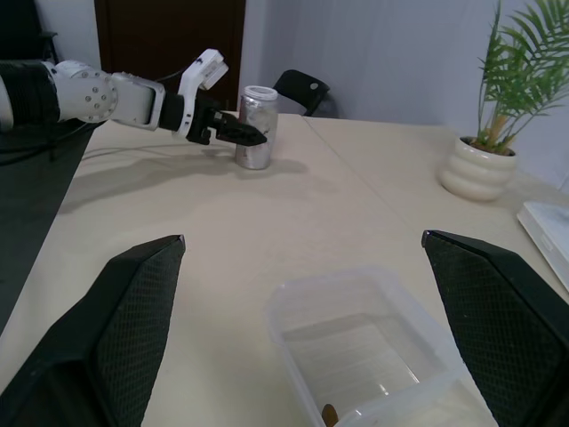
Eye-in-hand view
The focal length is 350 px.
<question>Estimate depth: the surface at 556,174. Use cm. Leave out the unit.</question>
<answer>65.1</answer>
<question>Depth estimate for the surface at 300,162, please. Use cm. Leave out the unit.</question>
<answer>56.7</answer>
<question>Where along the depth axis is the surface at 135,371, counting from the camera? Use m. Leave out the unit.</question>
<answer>0.067</answer>
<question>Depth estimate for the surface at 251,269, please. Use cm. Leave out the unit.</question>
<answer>32.7</answer>
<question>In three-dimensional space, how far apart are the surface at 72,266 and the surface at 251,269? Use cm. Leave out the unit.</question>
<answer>15.5</answer>
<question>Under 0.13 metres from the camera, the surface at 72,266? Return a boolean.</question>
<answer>False</answer>
